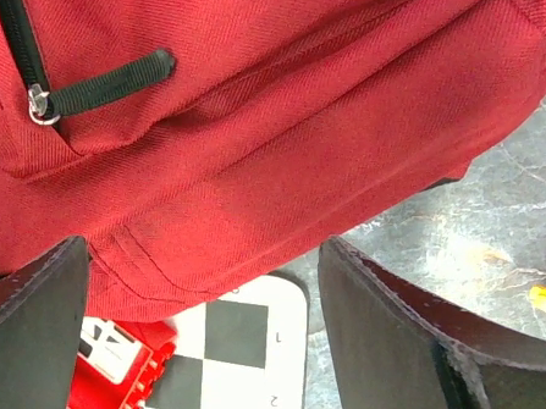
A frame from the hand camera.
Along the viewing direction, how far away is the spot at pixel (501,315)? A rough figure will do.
about 27 cm

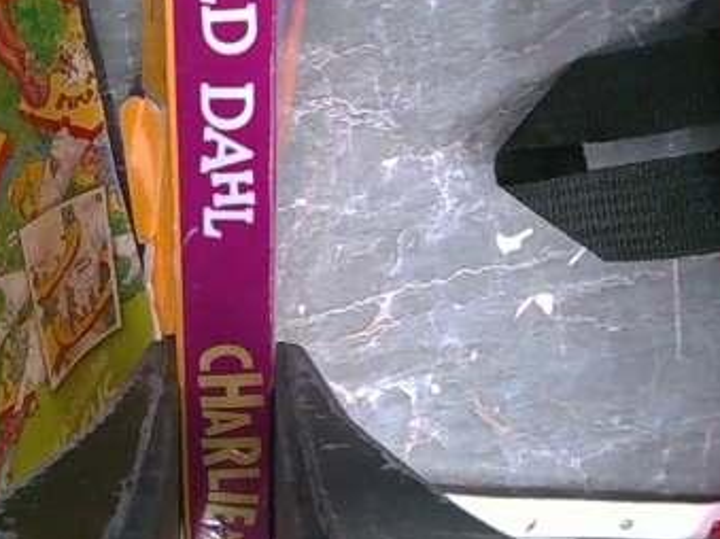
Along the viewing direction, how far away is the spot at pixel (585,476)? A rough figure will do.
about 32 cm

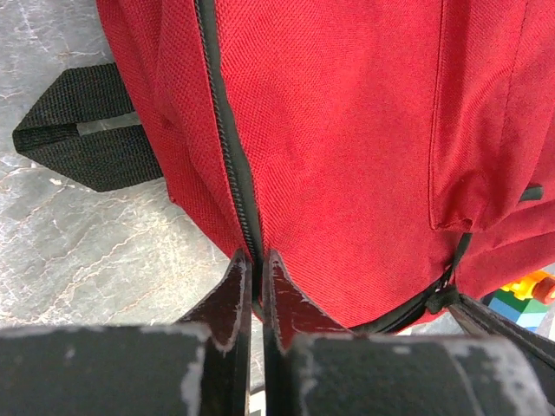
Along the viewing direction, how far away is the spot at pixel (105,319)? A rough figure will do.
about 20 cm

